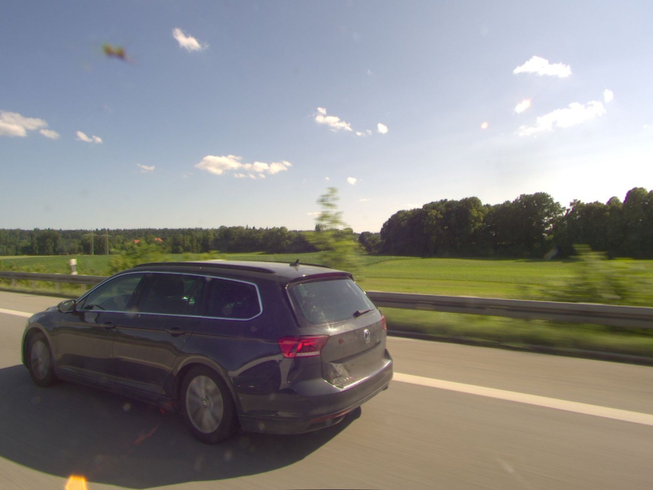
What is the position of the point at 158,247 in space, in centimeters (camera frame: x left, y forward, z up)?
(826, 1980, -13)

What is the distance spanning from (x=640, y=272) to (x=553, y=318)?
4418 mm

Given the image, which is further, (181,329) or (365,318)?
(181,329)

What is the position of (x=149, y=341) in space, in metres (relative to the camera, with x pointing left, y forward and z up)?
(1.55, 3.51, -0.82)

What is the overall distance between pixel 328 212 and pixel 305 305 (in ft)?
37.3

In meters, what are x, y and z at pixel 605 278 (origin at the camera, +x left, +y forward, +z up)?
(-6.50, 9.25, -0.74)

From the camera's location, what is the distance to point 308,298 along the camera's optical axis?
2.88m

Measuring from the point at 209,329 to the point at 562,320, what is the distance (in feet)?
19.0

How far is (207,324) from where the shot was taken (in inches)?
132

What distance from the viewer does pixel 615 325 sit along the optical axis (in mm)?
6070

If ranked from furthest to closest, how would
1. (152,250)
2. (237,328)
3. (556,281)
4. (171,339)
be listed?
(152,250), (556,281), (171,339), (237,328)

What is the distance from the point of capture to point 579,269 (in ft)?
30.2

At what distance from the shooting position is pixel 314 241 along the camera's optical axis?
13.6m

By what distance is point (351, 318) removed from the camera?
2781mm

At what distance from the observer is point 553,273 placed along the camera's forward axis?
9.83 meters

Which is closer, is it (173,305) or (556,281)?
(173,305)

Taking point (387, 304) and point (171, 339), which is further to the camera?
point (171, 339)

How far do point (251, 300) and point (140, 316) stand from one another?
1412mm

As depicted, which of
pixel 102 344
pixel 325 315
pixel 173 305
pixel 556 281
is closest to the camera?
pixel 325 315

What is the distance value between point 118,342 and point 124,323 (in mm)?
194

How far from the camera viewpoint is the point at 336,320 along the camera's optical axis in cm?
273

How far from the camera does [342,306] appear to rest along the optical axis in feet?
9.20

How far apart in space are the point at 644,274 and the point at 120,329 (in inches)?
417
